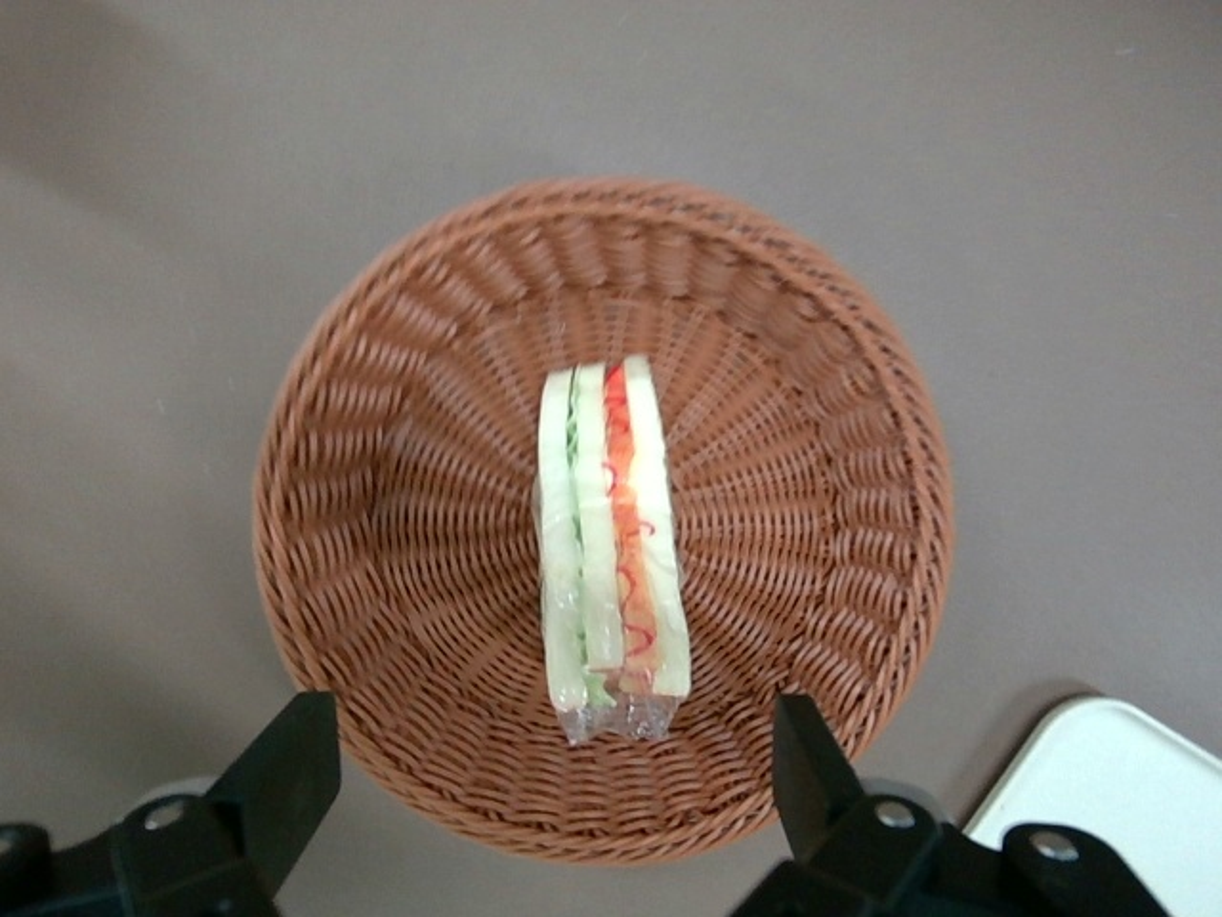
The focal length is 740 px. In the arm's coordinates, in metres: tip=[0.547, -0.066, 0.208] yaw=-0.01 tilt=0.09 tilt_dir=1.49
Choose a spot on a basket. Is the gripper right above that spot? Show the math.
Basket: at (382, 383)
Going straight down, the gripper lands at: (577, 601)
Error right in the picture ≈ -0.090 m
Error up in the picture ≈ 0.079 m
Picture right, in the arm's axes = (cos(yaw), sin(yaw)) = (cos(-0.01), sin(-0.01)) = (1.000, -0.010)
Picture up, in the arm's axes = (-sin(yaw), cos(yaw)) = (0.010, 1.000)
Move = error right × picture right + error up × picture up = -0.090 × (1.000, -0.010) + 0.079 × (0.010, 1.000) = (-0.089, 0.080) m
Goal = tip + move = (0.547, -0.066) + (-0.089, 0.080) = (0.458, 0.014) m
Distance to move = √((-0.089)² + 0.080²) = 0.120 m
Lined up (within 0.02 m)? 0.120 ≥ 0.02, so no
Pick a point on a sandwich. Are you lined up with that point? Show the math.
Sandwich: at (606, 556)
Going straight down, the gripper lands at: (577, 601)
Error right in the picture ≈ 0.010 m
Error up in the picture ≈ 0.014 m
Picture right, in the arm's axes = (cos(yaw), sin(yaw)) = (cos(-0.01), sin(-0.01)) = (1.000, -0.010)
Picture up, in the arm's axes = (-sin(yaw), cos(yaw)) = (0.010, 1.000)
Move = error right × picture right + error up × picture up = 0.010 × (1.000, -0.010) + 0.014 × (0.010, 1.000) = (0.010, 0.014) m
Goal = tip + move = (0.547, -0.066) + (0.010, 0.014) = (0.557, -0.052) m
Distance to move = √(0.010² + 0.014²) = 0.017 m
Lined up (within 0.02 m)? 0.017 < 0.02, so yes
